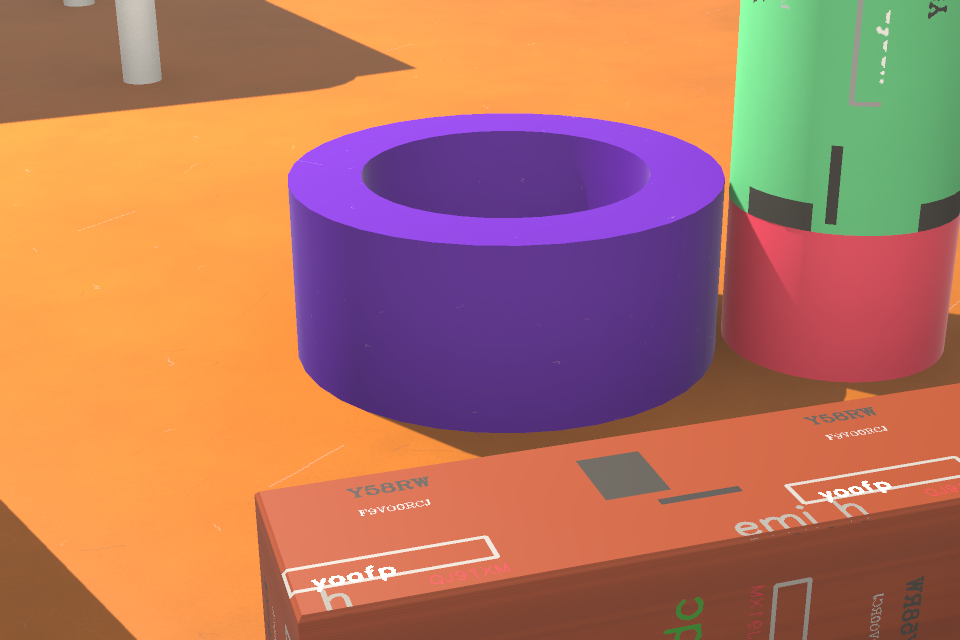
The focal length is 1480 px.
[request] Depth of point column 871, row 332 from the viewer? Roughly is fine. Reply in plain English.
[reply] 15 inches from the camera.
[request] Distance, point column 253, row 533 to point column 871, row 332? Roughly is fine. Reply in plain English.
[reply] Roughly 6 inches.
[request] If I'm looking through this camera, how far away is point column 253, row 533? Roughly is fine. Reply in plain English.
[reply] It's about 12 inches away.
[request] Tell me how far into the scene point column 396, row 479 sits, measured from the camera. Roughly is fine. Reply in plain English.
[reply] Looks like 10 inches.
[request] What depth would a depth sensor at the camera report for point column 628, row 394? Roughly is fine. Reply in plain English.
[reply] Roughly 14 inches from the viewpoint.
